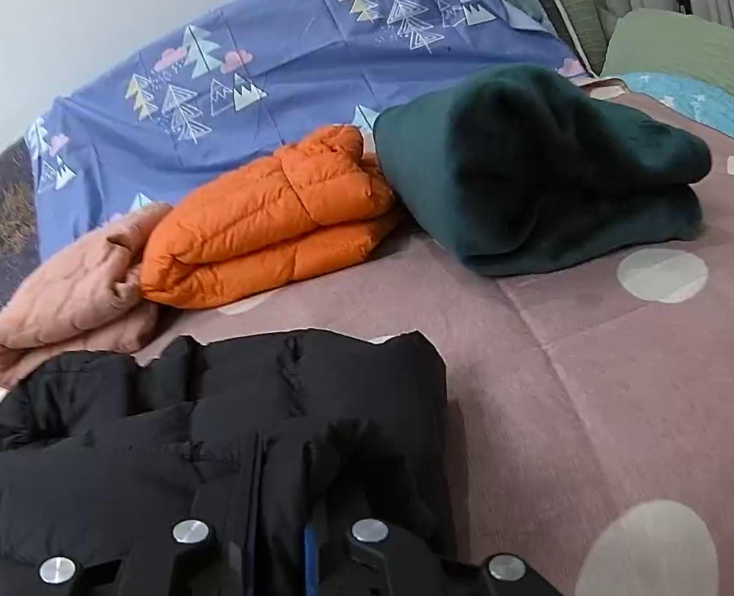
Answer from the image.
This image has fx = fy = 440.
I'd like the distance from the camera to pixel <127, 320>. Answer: Roughly 38.0 cm
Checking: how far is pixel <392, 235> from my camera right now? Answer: Roughly 41.9 cm
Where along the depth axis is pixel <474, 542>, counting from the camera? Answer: Roughly 17.4 cm
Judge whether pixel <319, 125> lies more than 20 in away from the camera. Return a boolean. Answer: True
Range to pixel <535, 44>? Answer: Roughly 88.7 cm
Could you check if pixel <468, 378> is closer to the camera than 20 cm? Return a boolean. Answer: False
